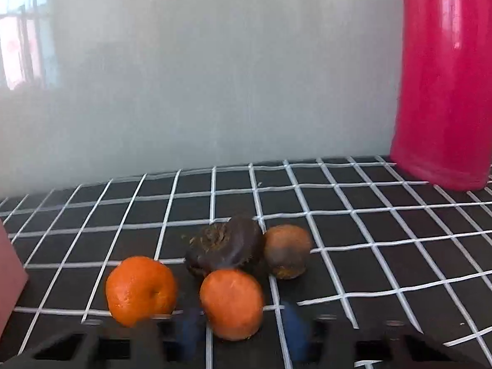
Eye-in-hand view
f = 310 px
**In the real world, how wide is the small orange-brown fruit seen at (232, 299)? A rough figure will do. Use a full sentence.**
The small orange-brown fruit seen at (232, 299) is roughly 30 mm across.

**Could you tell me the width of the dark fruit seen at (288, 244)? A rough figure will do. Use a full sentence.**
Measured across, the dark fruit seen at (288, 244) comes to 27 mm.

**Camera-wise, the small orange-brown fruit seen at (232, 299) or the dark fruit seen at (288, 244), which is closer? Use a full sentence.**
Of the small orange-brown fruit seen at (232, 299) and the dark fruit seen at (288, 244), the camera is closer to the small orange-brown fruit.

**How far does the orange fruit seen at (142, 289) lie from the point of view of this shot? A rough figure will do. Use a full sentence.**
Seen from the camera, the orange fruit seen at (142, 289) lies at a depth of 145 mm.

